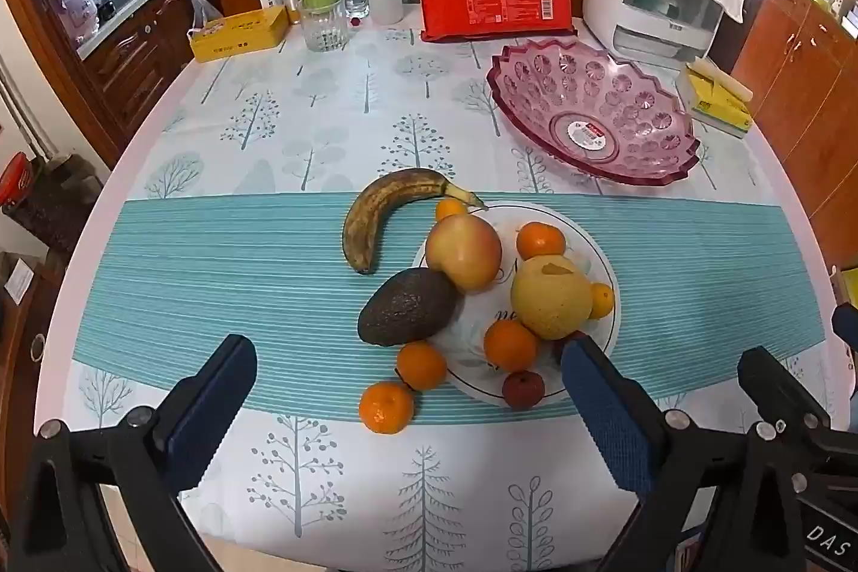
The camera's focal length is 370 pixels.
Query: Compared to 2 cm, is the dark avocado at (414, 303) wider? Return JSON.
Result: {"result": true}
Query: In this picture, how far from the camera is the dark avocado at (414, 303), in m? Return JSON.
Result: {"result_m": 0.272}
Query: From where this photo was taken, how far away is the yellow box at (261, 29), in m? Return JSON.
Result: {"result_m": 0.553}
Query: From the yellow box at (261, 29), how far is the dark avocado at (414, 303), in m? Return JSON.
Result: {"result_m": 0.569}
